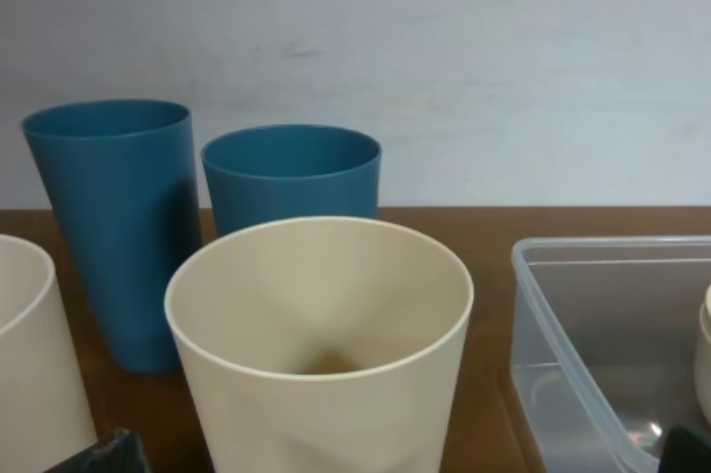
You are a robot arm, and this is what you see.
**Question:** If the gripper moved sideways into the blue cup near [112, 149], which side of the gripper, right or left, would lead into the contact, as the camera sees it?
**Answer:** left

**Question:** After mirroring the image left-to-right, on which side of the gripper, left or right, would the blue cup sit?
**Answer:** right

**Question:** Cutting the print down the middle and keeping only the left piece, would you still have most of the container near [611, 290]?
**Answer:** no

